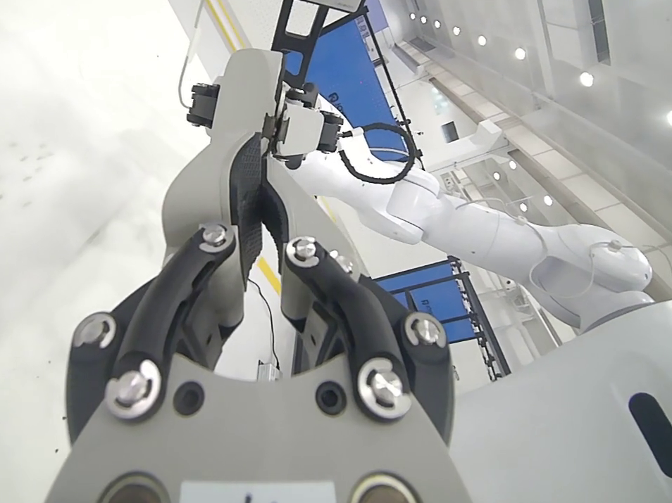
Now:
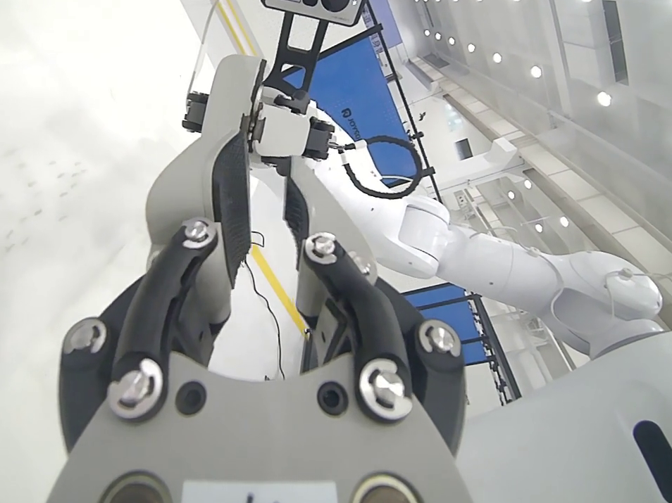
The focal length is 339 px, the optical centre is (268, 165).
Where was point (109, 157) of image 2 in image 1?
[80, 140]
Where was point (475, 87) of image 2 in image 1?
[461, 70]
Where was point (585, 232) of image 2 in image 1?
[568, 210]
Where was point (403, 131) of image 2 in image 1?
[392, 116]
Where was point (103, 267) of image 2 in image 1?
[76, 254]
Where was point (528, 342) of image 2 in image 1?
[514, 318]
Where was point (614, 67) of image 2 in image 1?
[596, 47]
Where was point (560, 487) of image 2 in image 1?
[553, 462]
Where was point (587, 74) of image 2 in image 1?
[570, 55]
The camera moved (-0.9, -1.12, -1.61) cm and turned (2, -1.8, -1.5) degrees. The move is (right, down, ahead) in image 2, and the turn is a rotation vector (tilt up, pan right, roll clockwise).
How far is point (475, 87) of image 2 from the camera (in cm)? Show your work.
Match in image 1: (461, 70)
Lens distortion: small
Corrected for the turn = (461, 70) rotated by (-2, 1.8, 1.5) degrees = (476, 86)
Parallax in x = 476 - 475 = 1 px, too small to triangulate
Estimated depth ≈ 629.2 cm
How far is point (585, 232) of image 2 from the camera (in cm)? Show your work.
Match in image 1: (568, 210)
Lens distortion: too large to triangulate
Estimated depth ≈ 438.7 cm
